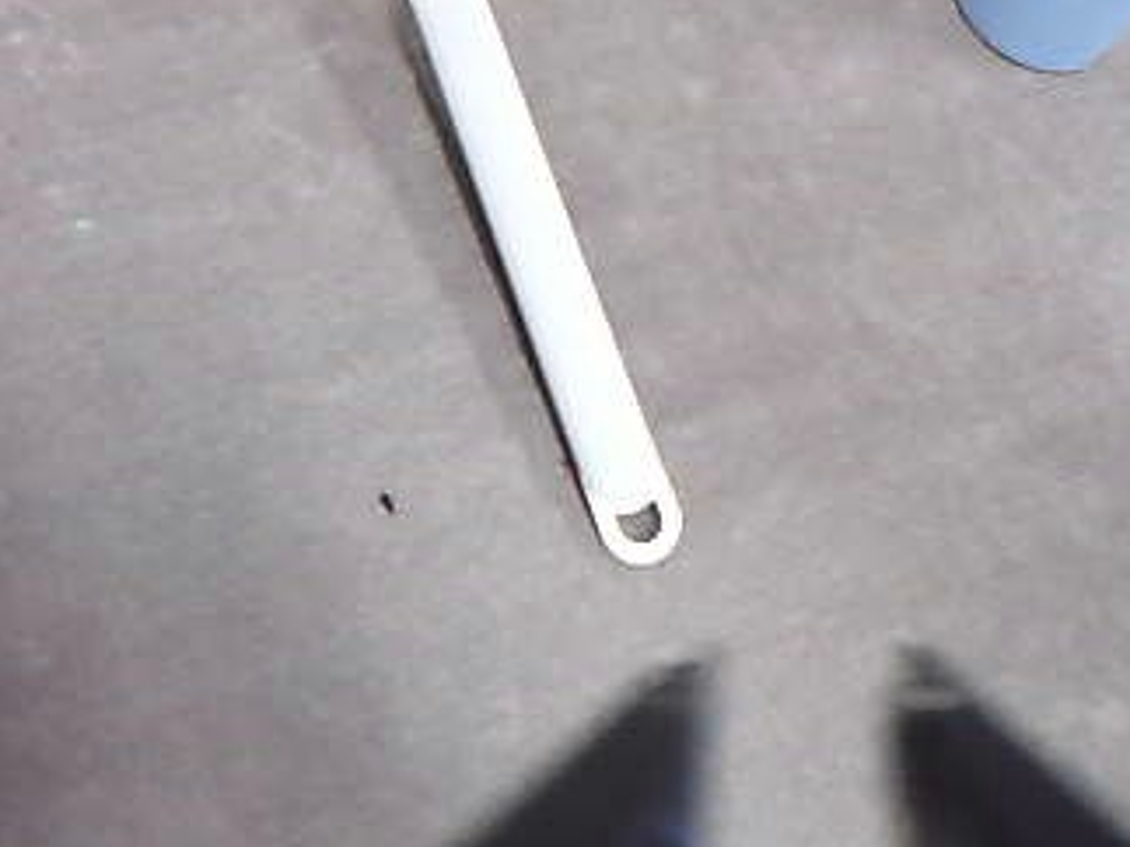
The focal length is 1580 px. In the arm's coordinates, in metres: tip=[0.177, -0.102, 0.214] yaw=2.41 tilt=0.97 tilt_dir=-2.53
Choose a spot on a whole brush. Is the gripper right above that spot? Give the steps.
Whole brush: at (453, 64)
Spot straight below the gripper: (741, 773)
Error right in the image ≈ -0.033 m
Error up in the image ≈ 0.235 m
Image right, in the arm's axes = (cos(yaw), sin(yaw)) = (cos(2.41), sin(2.41)) = (-0.744, 0.668)
Image up, in the arm's axes = (-sin(yaw), cos(yaw)) = (-0.668, -0.744)
Move = error right × image right + error up × image up = -0.033 × (-0.744, 0.668) + 0.235 × (-0.668, -0.744) = (-0.132, -0.197) m
Goal = tip + move = (0.177, -0.102) + (-0.132, -0.197) = (0.045, -0.299) m
Distance to move = √((-0.132)² + (-0.197)²) = 0.237 m
Lined up (within 0.02 m)? 0.237 ≥ 0.02, so no
